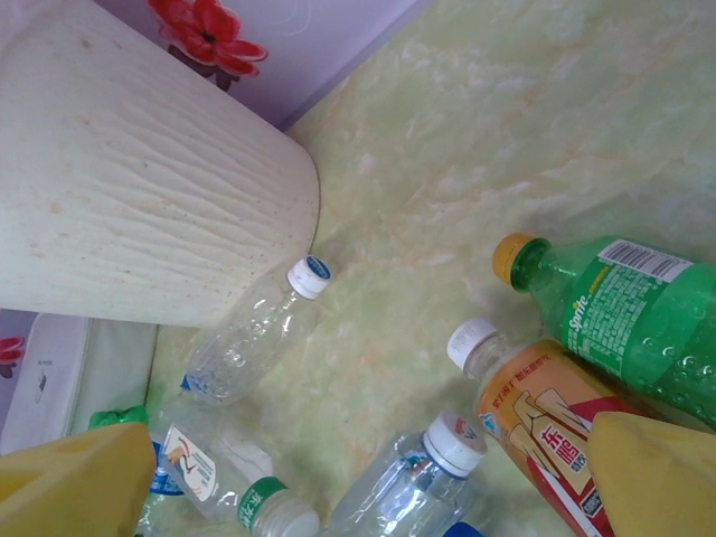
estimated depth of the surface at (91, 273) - 11.8 inches
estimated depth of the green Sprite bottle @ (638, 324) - 6.7 inches
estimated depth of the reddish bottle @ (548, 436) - 7.2 inches
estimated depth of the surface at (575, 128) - 10.6 inches
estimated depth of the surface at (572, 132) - 10.6 inches
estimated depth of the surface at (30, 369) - 24.6 inches
